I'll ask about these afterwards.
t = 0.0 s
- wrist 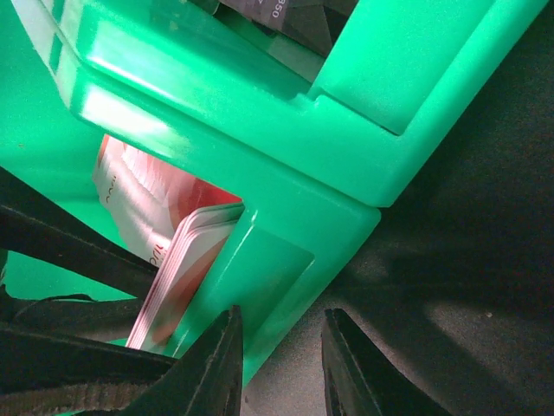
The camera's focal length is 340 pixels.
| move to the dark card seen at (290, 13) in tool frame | 0.2 cm right; 8.1 cm up; 5.9 cm forward. |
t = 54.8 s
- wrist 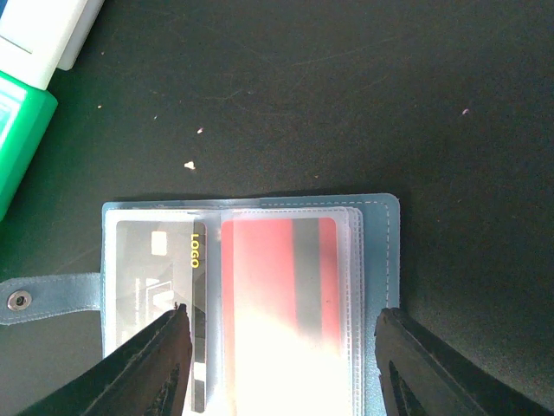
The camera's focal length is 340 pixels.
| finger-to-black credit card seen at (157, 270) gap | 8.6 cm. |
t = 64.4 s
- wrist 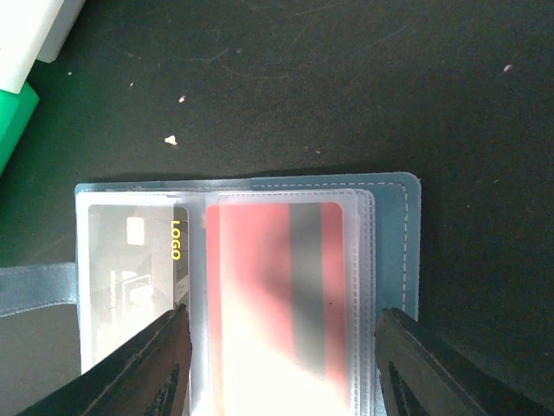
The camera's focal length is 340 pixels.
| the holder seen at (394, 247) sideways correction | 3.3 cm right. |
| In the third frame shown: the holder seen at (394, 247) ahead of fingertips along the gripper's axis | 1.5 cm. |
